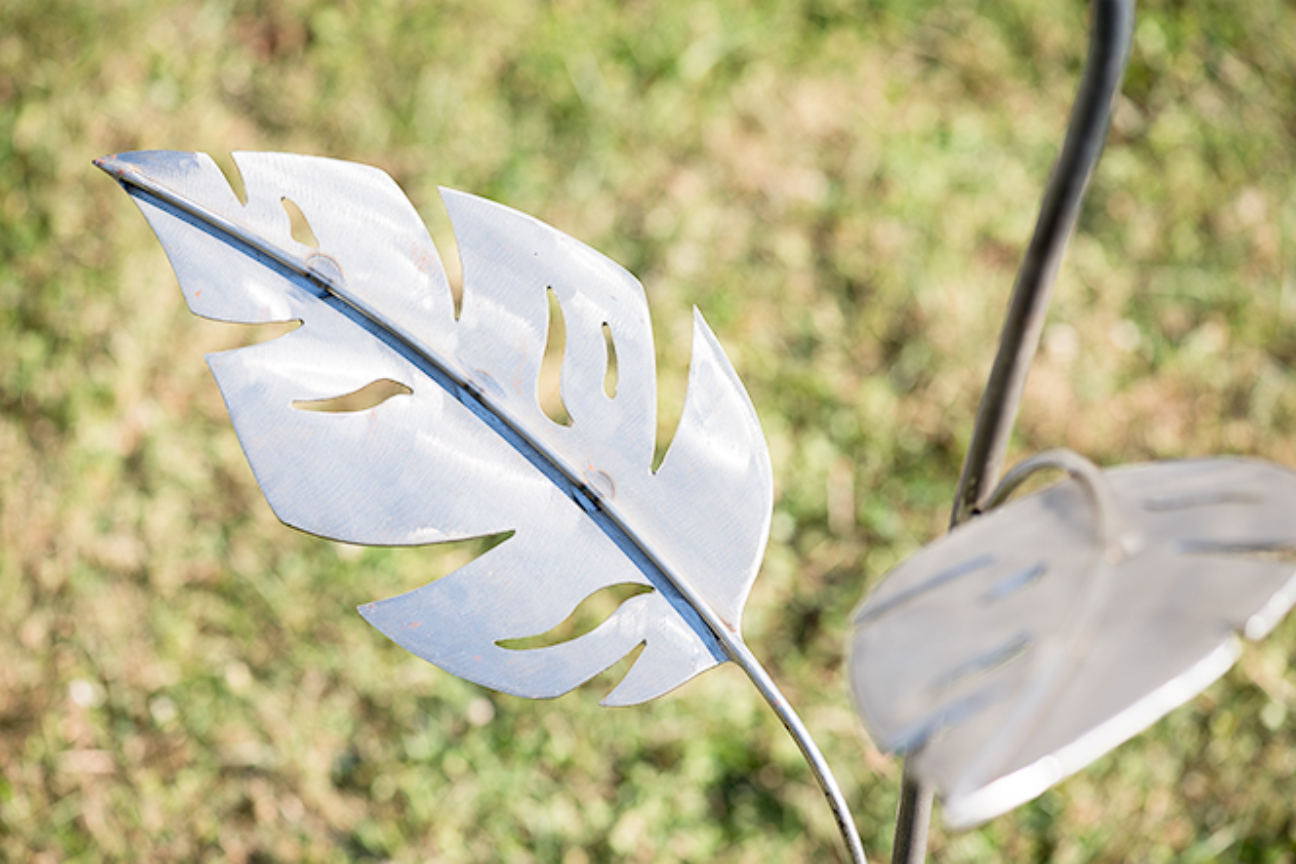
whether the metal leaf sculpture at pixel x=471, y=416 is farther from the viewer than the point at x=1109, y=554
1. No
2. Yes

2

how far is it the metal leaf sculpture at pixel x=471, y=416 to the point at x=479, y=402

0.6 cm

How distant is the point at x=289, y=275 from the point at x=231, y=233?
1. 2.6 cm
2. 5.6 cm

1

